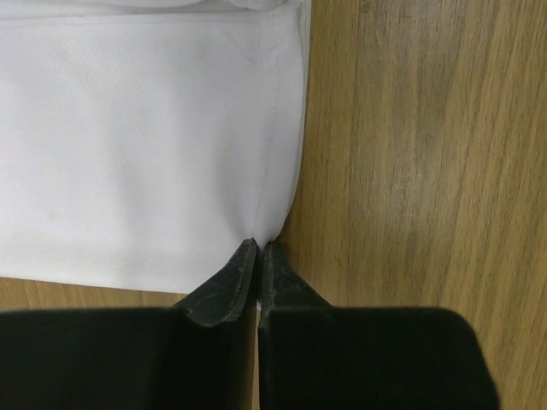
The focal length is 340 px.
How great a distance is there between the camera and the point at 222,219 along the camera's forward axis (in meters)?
0.15

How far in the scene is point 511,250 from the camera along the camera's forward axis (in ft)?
0.46

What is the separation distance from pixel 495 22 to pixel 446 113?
0.109 feet

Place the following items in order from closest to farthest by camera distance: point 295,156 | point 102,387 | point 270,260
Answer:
1. point 102,387
2. point 270,260
3. point 295,156

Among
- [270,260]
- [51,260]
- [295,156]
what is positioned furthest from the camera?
[51,260]

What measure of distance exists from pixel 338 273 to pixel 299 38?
0.325ft

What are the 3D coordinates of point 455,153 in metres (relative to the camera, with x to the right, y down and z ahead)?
(0.071, -0.022, 0.131)

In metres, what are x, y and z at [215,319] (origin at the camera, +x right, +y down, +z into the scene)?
(-0.012, 0.022, 0.067)

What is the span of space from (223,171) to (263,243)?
37 millimetres

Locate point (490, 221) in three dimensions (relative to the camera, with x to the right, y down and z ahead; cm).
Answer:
(8.8, 0.5, 13.7)

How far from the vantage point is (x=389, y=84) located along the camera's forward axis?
5.00 inches

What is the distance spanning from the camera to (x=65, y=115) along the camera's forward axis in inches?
5.63

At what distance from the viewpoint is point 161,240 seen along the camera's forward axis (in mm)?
155

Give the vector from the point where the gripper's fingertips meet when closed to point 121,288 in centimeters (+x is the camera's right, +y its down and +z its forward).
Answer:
(-7.2, 2.3, 1.8)

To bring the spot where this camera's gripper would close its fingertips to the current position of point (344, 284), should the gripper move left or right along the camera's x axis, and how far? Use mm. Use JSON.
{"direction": "right", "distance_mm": 37}

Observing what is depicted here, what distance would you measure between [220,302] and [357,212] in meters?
0.08

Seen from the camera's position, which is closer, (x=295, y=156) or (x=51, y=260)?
(x=295, y=156)

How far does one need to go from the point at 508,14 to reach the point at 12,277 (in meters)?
0.25

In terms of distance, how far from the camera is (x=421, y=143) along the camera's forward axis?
0.432ft

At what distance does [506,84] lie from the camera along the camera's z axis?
0.400 feet

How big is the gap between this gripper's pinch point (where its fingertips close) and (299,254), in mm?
17

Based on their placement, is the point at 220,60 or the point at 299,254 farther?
the point at 299,254

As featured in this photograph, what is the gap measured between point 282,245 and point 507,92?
0.11m

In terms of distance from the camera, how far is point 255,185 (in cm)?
14.3

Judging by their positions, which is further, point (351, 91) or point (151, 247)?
point (151, 247)

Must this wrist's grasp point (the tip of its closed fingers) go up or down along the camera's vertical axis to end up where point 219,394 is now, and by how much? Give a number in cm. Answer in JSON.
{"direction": "down", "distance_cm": 1.9}

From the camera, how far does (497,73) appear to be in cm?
12.1
